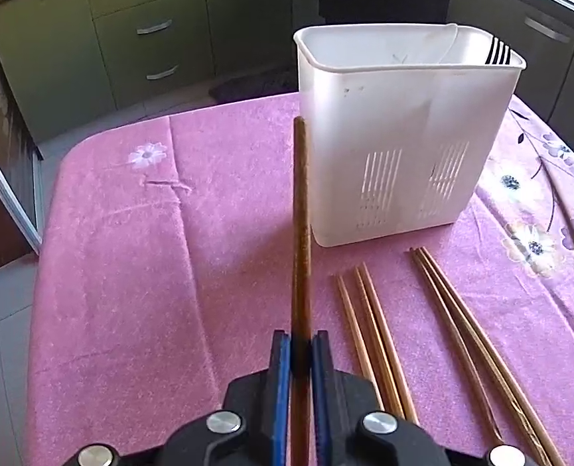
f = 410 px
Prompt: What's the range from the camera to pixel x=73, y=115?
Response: 1.53 meters

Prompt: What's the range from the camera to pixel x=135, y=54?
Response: 1.49 meters

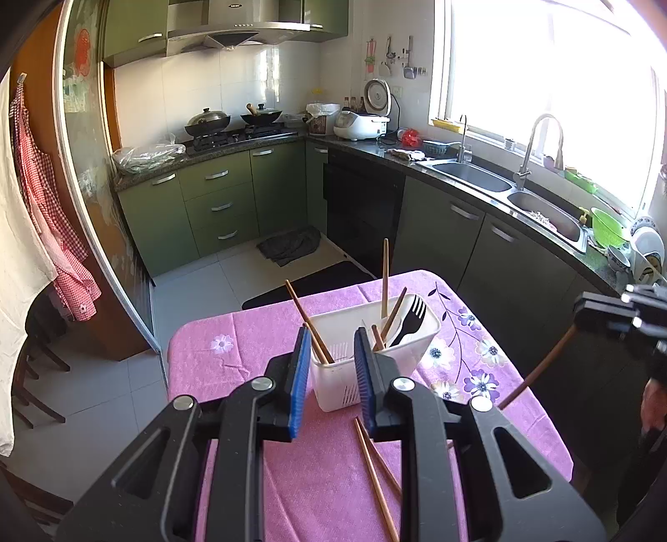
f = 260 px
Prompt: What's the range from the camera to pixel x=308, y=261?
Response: 1.77 meters

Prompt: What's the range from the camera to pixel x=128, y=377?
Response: 0.97 meters

